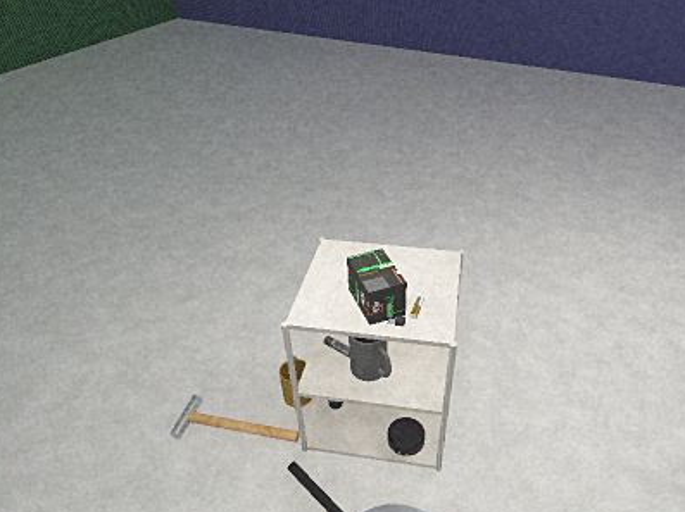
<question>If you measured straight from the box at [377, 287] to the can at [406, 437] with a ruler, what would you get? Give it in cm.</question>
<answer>43.2 cm</answer>
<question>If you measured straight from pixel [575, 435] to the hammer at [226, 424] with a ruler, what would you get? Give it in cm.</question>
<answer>81.2 cm</answer>
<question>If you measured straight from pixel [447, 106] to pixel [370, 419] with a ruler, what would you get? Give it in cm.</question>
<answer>204.2 cm</answer>
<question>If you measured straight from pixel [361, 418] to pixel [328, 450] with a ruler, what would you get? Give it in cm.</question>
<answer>11.3 cm</answer>
